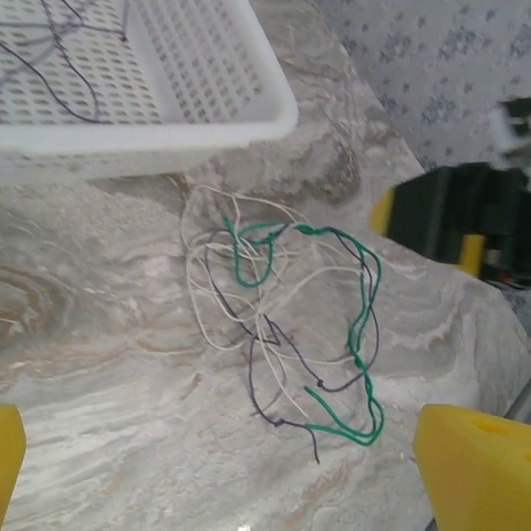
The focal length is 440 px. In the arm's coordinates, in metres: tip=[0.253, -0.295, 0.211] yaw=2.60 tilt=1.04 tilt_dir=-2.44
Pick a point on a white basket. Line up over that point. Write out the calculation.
White basket: at (196, 87)
Going straight down, the gripper lands at: (51, 477)
Offset right in the image ≈ 0.057 m
Offset up in the image ≈ 0.298 m
Image right, in the arm's axes = (cos(yaw), sin(yaw)) = (cos(2.60), sin(2.60)) = (-0.857, 0.516)
Image up, in the arm's axes = (-sin(yaw), cos(yaw)) = (-0.516, -0.857)
Move = offset right × image right + offset up × image up = 0.057 × (-0.857, 0.516) + 0.298 × (-0.516, -0.857) = (-0.203, -0.226) m
Target = tip + move = (0.253, -0.295) + (-0.203, -0.226) = (0.050, -0.521) m
Length of the move = √((-0.203)² + (-0.226)²) = 0.304 m
Lined up already (within 0.02 m)? 0.304 ≥ 0.02, so no
